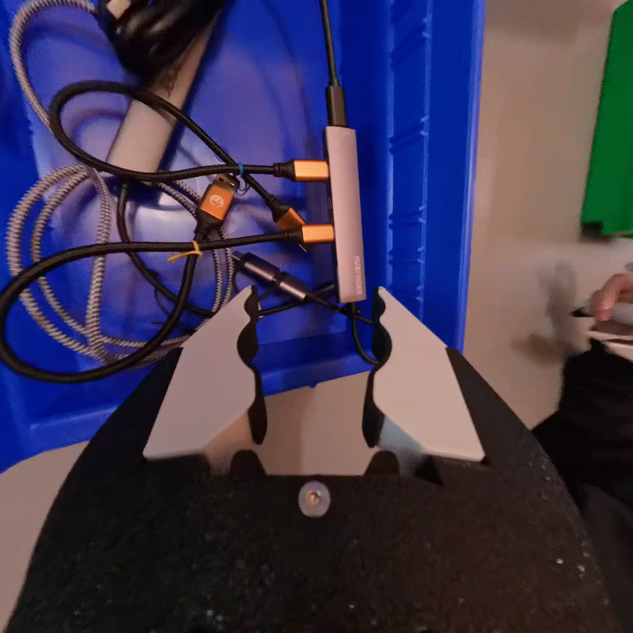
From the camera's point of view, which is nearer: the spot at 599,159 or the spot at 206,337? Answer: spot at 206,337
What's the camera depth reading for the spot at 313,328, in centimeters? Round it. Answer: 22
i need the depth for the spot at 238,202
I need it in centimeters. Round it. Answer: 18
Guess how far the spot at 437,117 is from the lens. I need it in centimeters. Round it. Answer: 14
Please report the distance between the lens and the spot at 80,54. I need it in centimeters. Round it. Answer: 14
Estimate the camera's range to the spot at 315,8. I need it in centimeters. Round it. Answer: 19
